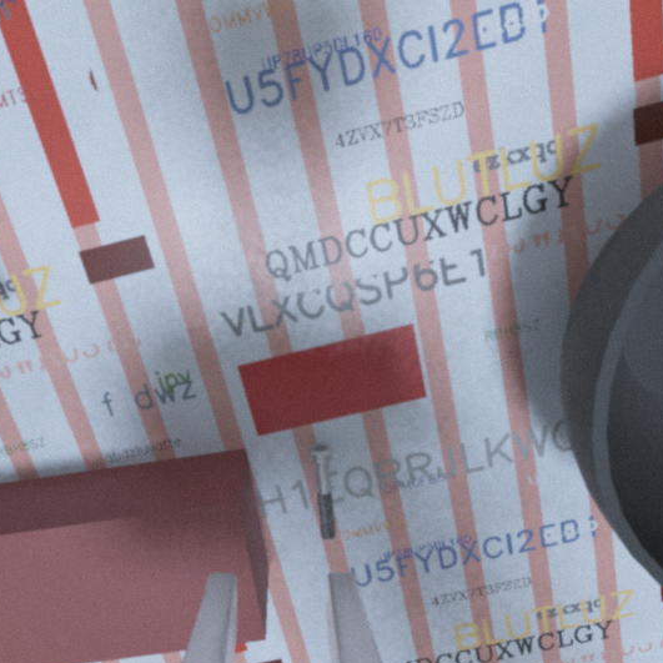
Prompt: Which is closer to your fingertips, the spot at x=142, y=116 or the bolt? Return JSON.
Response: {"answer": "bolt"}

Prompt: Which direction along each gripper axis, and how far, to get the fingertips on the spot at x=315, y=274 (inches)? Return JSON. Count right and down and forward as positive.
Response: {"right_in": 0.4, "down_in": -2.5, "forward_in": 2.3}

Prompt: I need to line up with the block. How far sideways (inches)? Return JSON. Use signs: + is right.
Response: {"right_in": -2.4}

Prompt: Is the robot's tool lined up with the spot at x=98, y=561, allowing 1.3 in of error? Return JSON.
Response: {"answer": false}

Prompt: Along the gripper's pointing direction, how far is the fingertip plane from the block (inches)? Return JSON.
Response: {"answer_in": 1.1}

